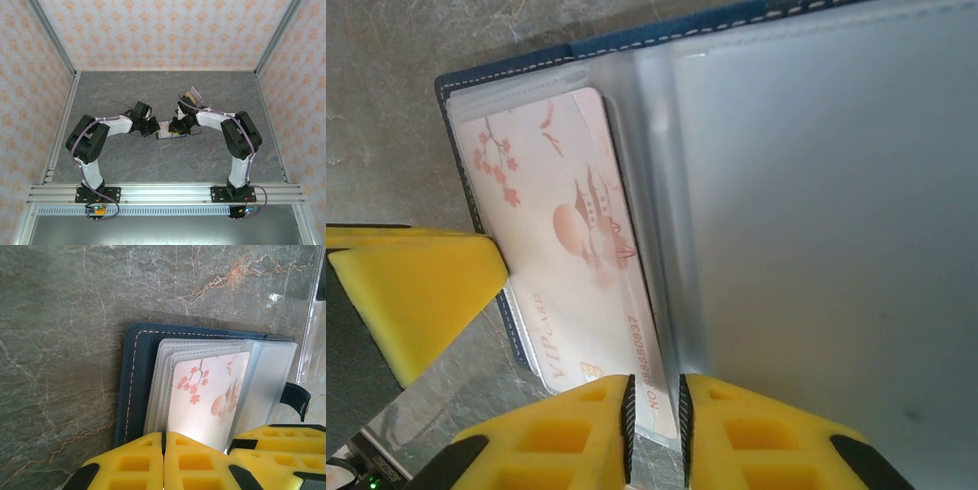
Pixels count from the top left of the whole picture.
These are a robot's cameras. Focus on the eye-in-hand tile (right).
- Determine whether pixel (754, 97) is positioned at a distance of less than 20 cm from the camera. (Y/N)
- Y
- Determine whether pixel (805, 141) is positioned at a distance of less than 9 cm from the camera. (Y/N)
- Y
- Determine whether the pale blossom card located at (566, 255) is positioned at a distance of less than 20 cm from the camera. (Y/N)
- Y
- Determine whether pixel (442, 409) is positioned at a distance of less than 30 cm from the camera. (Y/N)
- Y
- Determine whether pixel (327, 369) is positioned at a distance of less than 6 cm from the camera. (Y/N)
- N
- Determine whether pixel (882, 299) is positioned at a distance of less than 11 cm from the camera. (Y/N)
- Y
